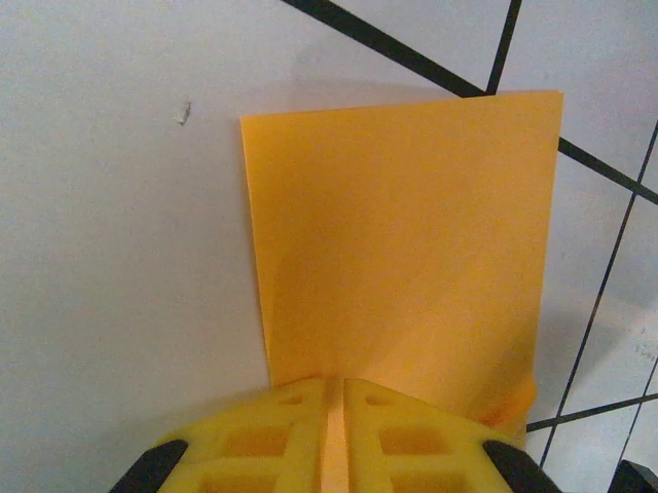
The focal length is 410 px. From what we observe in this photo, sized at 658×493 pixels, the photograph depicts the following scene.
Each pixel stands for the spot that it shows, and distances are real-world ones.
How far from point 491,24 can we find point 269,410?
0.320 ft

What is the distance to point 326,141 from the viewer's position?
78mm

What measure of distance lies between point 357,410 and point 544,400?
0.392 ft

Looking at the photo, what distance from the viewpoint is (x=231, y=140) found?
0.068 meters

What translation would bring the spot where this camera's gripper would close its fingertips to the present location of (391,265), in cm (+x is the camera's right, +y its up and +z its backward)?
(1.3, 3.0, -0.1)

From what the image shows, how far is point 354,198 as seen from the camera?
0.084 meters

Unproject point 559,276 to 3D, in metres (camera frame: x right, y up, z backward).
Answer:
(0.081, -0.010, -0.141)

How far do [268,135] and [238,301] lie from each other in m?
0.031

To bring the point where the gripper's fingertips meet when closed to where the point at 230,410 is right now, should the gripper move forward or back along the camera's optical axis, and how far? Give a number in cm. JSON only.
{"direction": "back", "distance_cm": 1.9}

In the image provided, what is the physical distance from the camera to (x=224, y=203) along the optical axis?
70 mm

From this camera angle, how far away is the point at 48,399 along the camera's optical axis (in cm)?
6.3

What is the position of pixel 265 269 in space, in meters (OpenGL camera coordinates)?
(-0.012, -0.004, -0.078)

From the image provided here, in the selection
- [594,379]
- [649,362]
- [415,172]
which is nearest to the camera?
[415,172]

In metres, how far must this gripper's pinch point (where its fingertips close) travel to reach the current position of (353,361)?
0.009

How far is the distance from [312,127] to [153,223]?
33 millimetres

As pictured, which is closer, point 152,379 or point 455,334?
point 152,379

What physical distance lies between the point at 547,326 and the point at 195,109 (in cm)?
13.8

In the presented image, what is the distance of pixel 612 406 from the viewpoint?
20.3 centimetres

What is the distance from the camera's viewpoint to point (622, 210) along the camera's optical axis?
0.155m

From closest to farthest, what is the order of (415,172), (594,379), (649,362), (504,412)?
(415,172)
(504,412)
(594,379)
(649,362)

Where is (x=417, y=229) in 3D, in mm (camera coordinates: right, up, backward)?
(21, 5, -96)

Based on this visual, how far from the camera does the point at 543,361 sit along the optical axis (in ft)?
0.490

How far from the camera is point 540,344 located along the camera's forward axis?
5.70 inches

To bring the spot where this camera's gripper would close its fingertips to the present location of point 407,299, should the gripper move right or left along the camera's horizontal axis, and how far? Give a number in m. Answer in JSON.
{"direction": "right", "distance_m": 0.018}

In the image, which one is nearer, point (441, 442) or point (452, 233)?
point (441, 442)

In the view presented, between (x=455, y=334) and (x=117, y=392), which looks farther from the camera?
(x=455, y=334)

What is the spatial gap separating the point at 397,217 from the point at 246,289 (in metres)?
0.038
